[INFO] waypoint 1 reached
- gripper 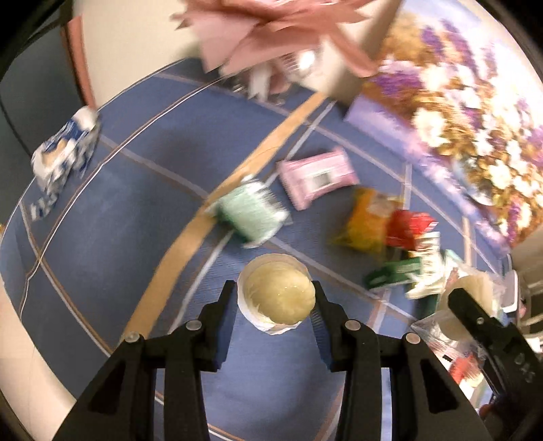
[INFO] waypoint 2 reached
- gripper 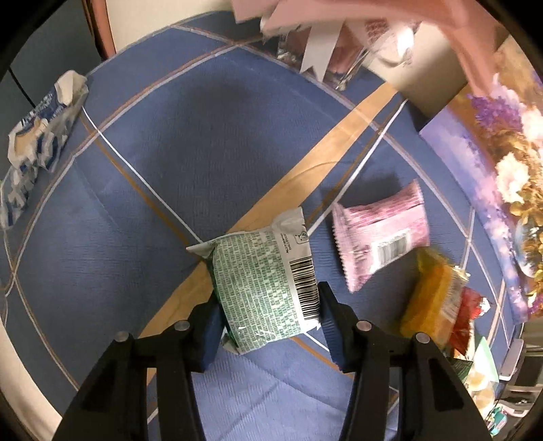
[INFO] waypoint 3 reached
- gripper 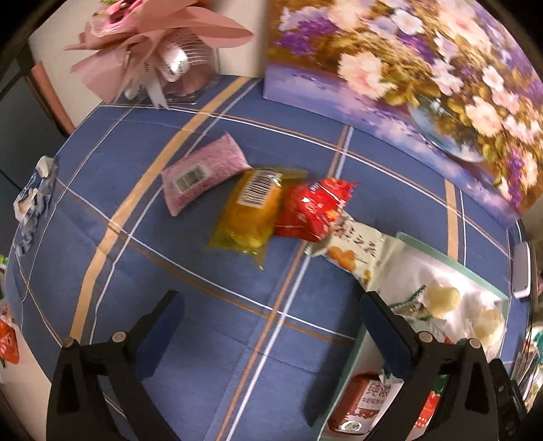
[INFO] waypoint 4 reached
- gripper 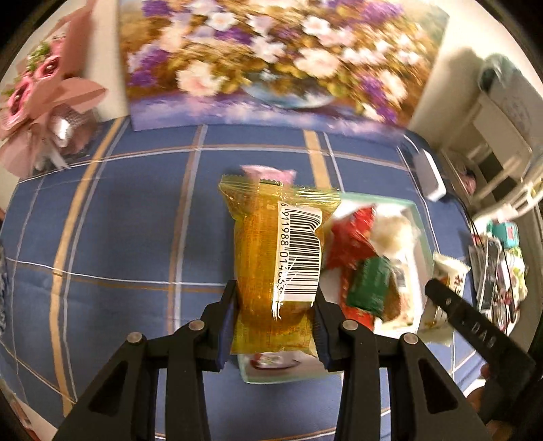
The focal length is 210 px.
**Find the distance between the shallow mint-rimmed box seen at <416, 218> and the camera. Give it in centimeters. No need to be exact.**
28 centimeters

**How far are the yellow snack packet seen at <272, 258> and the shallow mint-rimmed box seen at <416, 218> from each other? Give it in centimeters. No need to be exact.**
31 centimeters

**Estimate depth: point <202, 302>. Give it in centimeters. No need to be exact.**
22 centimeters

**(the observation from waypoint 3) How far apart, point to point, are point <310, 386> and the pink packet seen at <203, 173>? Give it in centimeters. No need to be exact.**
24 centimeters

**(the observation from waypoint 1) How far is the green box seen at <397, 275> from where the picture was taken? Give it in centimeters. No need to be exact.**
18 centimeters

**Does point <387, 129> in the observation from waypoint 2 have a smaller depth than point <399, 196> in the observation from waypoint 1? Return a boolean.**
true

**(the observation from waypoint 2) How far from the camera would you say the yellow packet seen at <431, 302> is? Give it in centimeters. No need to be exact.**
12 centimeters

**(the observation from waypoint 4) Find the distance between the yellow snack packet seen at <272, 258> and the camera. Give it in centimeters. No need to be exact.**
9 centimeters

